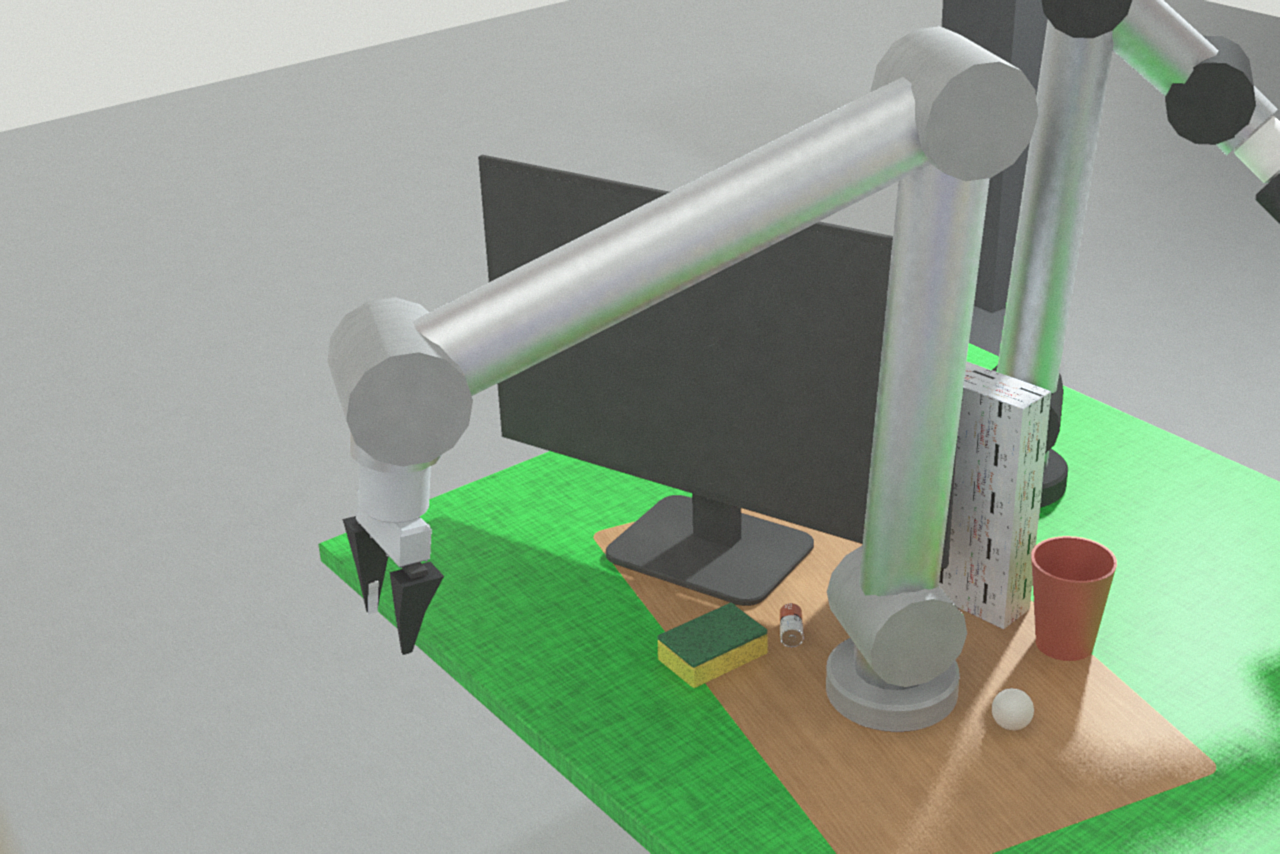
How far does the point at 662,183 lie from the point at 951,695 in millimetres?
3379

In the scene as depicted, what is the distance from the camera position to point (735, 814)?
65.51 inches

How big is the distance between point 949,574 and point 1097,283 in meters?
2.519

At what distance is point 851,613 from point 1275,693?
470mm

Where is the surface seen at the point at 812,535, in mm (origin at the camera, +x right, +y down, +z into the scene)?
(215, 135, 2099)

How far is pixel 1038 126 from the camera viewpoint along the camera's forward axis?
193.4 cm

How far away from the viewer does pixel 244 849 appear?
8.459 feet

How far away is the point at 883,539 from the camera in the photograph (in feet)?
5.550

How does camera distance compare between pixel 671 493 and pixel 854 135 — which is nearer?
pixel 854 135

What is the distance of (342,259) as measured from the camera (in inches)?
179.90

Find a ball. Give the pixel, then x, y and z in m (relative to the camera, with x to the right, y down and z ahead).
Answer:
(1012, 709), at (0.384, 0.291, 1.736)

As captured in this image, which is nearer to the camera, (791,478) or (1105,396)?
(791,478)

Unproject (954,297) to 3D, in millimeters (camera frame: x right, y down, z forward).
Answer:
(291, -120, 1560)

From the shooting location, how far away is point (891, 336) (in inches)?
62.97

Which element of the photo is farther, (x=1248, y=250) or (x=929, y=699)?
(x=1248, y=250)

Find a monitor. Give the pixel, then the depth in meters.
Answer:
(709, 387), 1.958 meters

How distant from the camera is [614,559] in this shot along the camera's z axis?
2052 mm

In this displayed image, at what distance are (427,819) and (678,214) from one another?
1460 mm

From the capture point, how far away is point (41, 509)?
11.408ft
